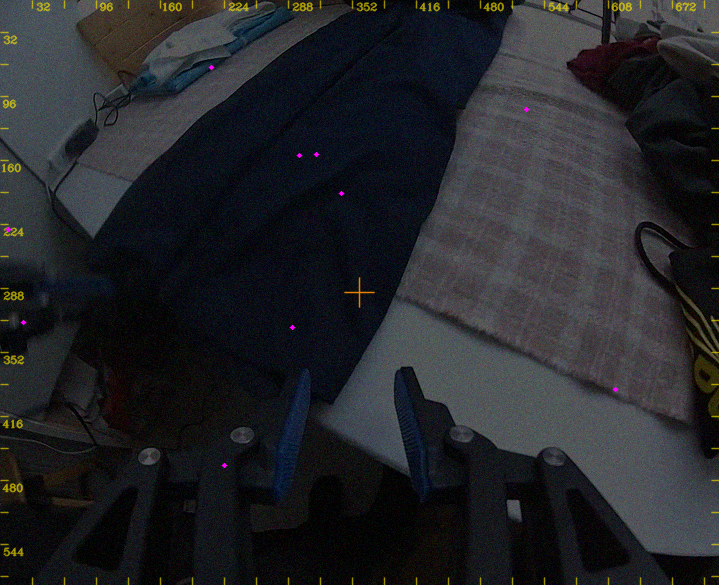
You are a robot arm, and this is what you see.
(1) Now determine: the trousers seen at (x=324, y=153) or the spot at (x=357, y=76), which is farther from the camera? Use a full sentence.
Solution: Of the trousers seen at (x=324, y=153) and the spot at (x=357, y=76), the one with the larger depth is the spot at (x=357, y=76).
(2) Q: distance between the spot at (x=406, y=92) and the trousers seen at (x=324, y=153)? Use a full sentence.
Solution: A string stretched from the spot at (x=406, y=92) to the trousers seen at (x=324, y=153) would measure 0.090 meters.
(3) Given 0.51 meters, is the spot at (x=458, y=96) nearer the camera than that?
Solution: yes
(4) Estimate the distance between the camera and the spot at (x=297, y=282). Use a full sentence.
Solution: The spot at (x=297, y=282) sits 0.166 meters from the camera.
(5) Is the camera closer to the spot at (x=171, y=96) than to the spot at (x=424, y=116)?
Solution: no
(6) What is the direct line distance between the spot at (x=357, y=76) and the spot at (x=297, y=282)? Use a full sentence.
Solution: Going straight from the spot at (x=357, y=76) to the spot at (x=297, y=282) covers 0.194 meters.
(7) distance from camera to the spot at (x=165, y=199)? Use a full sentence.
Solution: The camera sees the spot at (x=165, y=199) at a depth of 0.194 meters.
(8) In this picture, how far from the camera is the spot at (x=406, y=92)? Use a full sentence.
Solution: The spot at (x=406, y=92) has a depth from the camera of 0.212 meters.
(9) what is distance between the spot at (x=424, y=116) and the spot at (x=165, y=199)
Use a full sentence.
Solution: distance from the spot at (x=424, y=116) to the spot at (x=165, y=199) is roughly 0.196 meters
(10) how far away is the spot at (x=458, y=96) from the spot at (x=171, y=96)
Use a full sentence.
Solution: Taking depth into account, the spot at (x=171, y=96) and the spot at (x=458, y=96) are 0.432 meters apart.
